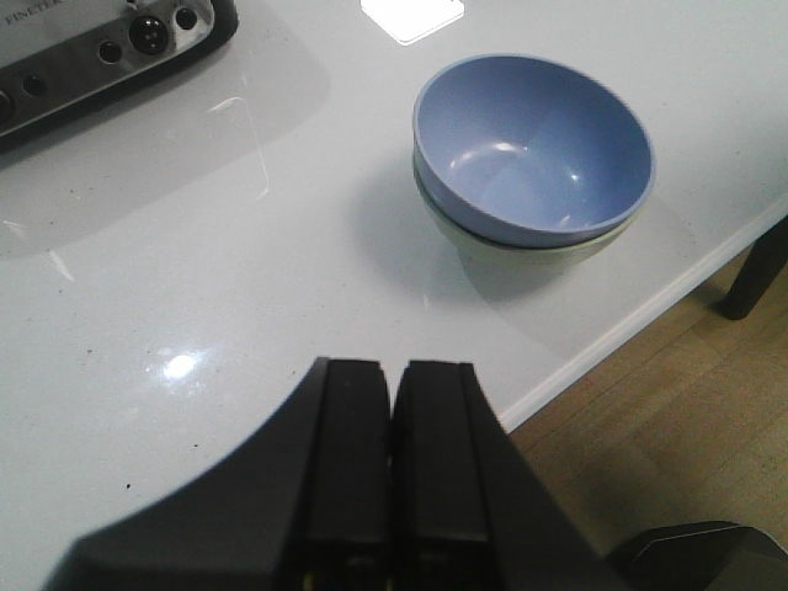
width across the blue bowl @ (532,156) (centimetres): 13
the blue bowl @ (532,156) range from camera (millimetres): 388
